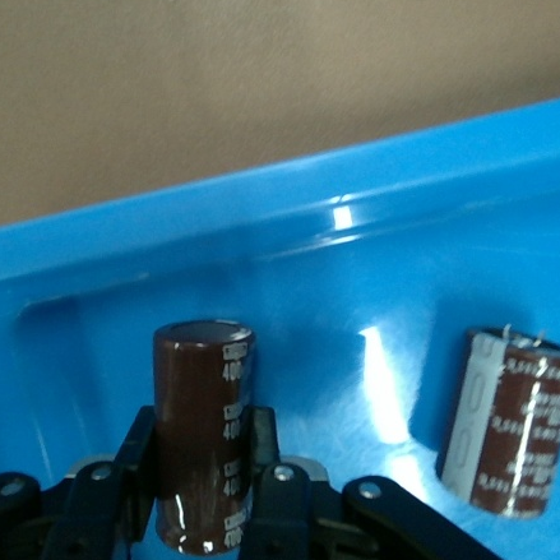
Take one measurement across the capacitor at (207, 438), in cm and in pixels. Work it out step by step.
Actual span ≈ 2.7 cm
Opposite edges: (156, 438), (250, 438)
Span in the image = 250 - 156 = 94 px
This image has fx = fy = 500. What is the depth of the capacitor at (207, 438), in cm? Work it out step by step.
Distance from the camera = focal length × actual span / span in the image = 500 × 2.7 / 94 = 14.4 cm
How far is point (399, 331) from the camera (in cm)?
15.4
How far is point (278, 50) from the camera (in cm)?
15.0
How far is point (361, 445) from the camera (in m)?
0.16
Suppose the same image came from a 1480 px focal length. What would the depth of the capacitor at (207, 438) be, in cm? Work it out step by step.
Distance from the camera = focal length × actual span / span in the image = 1480 × 2.7 / 94 = 42.5 cm
